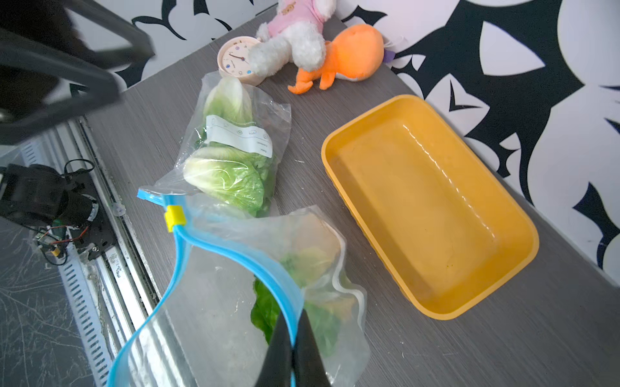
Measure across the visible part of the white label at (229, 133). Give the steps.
Real size ≈ 12.3 cm
Opposite edges: (205, 128), (271, 143)
Apparent size = sqrt((271 - 205)^2 + (143 - 128)^2) = 68 px
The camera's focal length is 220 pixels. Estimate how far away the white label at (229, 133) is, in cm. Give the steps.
Depth = focal length * real size / apparent size = 220 * 12.3 / 68 = 39.8 cm
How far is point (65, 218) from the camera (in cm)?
41.1
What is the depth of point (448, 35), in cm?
42.2
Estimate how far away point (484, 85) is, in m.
0.415
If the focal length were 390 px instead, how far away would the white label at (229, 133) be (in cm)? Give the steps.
Depth = focal length * real size / apparent size = 390 * 12.3 / 68 = 70.5 cm
